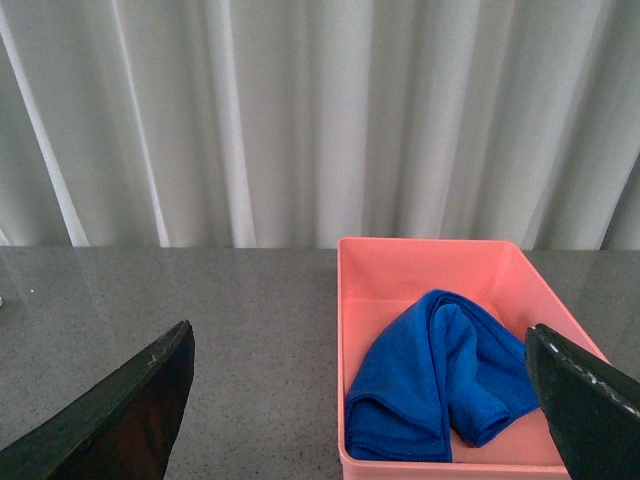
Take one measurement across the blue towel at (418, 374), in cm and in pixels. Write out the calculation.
Physical size ≈ 14.2 cm
Edges: (386, 328), (466, 441)
Size in pixels = √((466 - 386)² + (441 - 328)²) = 138 px
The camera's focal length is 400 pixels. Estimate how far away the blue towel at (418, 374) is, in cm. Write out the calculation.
Distance = focal length · physical size / size in pixels = 400 · 14.2 / 138 = 41.2 cm
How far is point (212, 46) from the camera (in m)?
0.591
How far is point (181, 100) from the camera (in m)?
0.638
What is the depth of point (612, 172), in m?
0.655
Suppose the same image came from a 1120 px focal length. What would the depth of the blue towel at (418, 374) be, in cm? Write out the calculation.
Distance = focal length · physical size / size in pixels = 1120 · 14.2 / 138 = 115.2 cm
